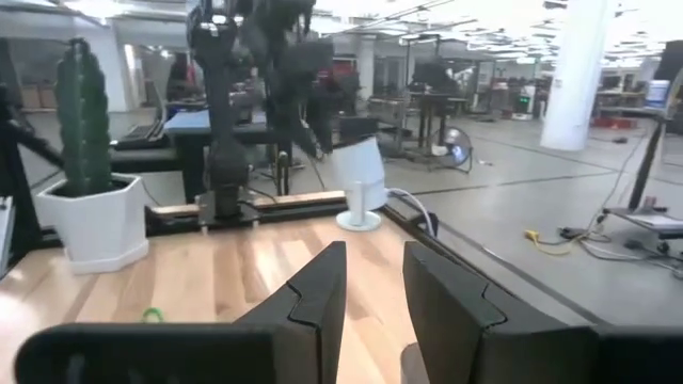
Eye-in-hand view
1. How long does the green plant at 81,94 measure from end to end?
About 23.6cm.
